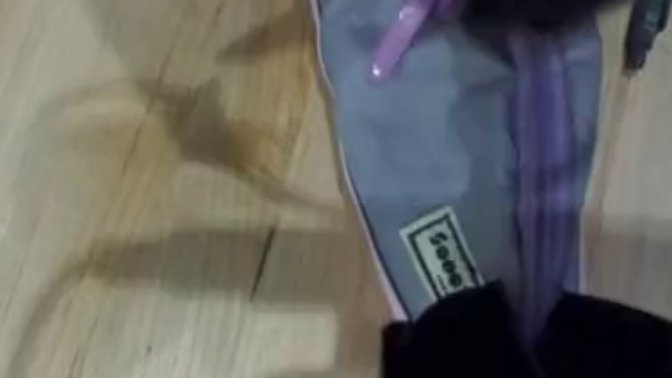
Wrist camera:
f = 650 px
Q: From the camera's point of view, is the spot at pixel (107, 346) or the small label at (444, 254) farther away?
A: The spot at pixel (107, 346) is more distant.
Q: From the camera's point of view, is the spot at pixel (50, 159) or the spot at pixel (512, 138) farther away?
A: The spot at pixel (50, 159) is more distant.
Q: From the camera's point of view, is the spot at pixel (394, 45) or the spot at pixel (29, 371) farther away?
A: The spot at pixel (29, 371) is more distant.
Q: From the camera's point of view, is the spot at pixel (29, 364) or the spot at pixel (426, 163) farther away?
A: The spot at pixel (29, 364) is more distant.
Q: dist the spot at pixel (107, 346) to the small label at (444, 254)? (Unit: metres)
A: About 0.146 meters, straight-line.
